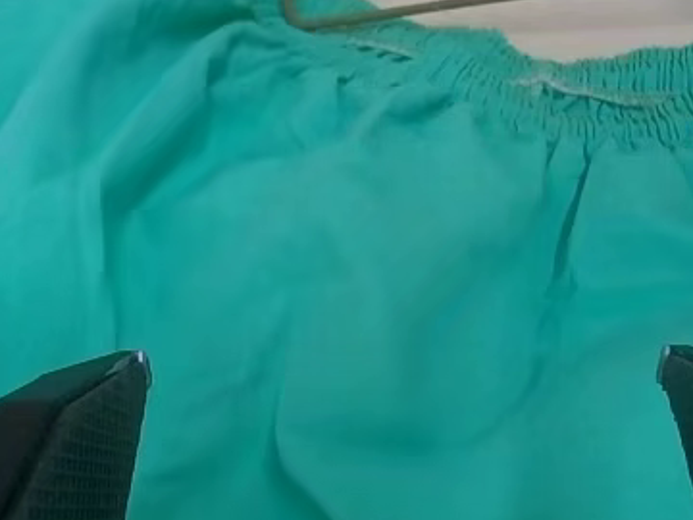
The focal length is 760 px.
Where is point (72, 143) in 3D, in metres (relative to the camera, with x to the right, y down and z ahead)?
(-0.078, -0.033, 0.218)

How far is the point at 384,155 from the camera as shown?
0.725 ft

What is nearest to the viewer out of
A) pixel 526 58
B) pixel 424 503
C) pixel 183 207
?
pixel 424 503

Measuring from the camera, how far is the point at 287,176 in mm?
215

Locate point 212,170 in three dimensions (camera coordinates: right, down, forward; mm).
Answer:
(-39, -26, 225)

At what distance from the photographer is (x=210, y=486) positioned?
0.17m

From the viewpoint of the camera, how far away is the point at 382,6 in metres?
0.32

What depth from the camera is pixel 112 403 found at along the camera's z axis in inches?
3.59

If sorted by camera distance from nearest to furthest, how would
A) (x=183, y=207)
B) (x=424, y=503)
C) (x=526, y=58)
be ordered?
(x=424, y=503), (x=183, y=207), (x=526, y=58)

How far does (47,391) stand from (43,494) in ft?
0.05

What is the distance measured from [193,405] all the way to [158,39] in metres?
0.13

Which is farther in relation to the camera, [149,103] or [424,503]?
[149,103]

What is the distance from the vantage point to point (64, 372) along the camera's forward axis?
91 mm

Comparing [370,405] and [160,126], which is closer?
[370,405]

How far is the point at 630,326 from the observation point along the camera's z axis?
7.48 inches

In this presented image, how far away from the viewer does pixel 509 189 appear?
0.710ft

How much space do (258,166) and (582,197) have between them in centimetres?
9.2

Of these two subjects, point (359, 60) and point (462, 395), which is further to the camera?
point (359, 60)

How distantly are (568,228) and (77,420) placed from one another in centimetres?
16.3

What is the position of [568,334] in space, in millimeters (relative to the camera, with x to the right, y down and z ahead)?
(56, 19, 190)

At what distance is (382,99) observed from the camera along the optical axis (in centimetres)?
24.1

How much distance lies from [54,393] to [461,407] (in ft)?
0.36

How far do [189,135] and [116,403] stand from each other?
149mm
